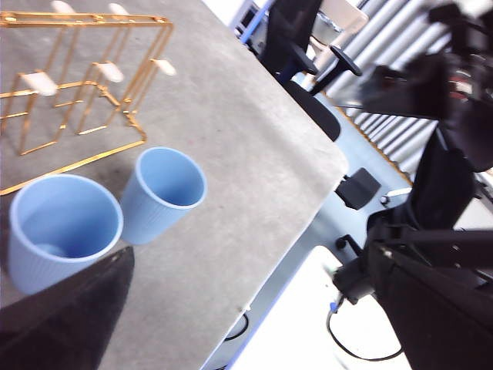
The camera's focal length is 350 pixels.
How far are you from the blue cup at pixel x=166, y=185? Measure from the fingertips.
approximately 318 mm
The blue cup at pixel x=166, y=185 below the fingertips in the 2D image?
no
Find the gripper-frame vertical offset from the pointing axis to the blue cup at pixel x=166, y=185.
79 mm down
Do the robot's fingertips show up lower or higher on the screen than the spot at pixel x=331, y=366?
higher
